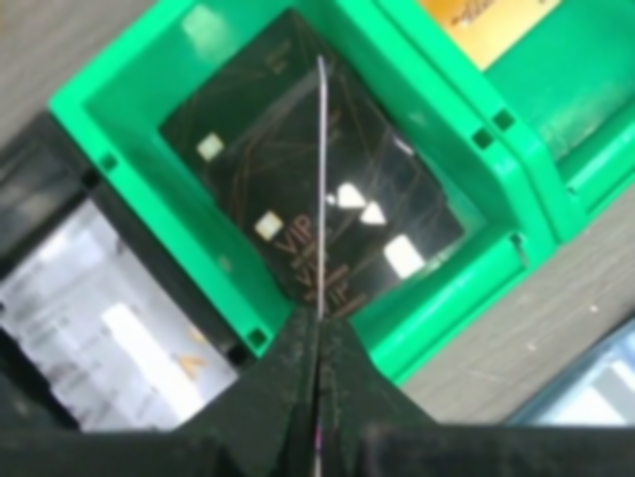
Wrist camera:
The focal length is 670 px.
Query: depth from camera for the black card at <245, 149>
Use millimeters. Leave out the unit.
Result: 315
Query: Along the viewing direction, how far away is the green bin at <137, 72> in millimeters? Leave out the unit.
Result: 271
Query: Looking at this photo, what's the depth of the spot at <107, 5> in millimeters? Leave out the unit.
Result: 339
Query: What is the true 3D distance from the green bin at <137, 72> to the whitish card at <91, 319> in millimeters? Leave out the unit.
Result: 125
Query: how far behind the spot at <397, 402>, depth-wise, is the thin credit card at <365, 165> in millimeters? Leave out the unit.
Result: 220
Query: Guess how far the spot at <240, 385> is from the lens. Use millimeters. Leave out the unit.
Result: 99
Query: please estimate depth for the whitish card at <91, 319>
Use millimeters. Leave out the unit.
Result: 325
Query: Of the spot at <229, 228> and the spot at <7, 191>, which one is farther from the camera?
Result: spot at <229, 228>
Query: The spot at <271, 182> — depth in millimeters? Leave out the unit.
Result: 314
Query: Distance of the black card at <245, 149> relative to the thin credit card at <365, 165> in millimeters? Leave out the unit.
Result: 57
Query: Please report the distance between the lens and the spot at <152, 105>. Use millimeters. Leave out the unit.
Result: 305
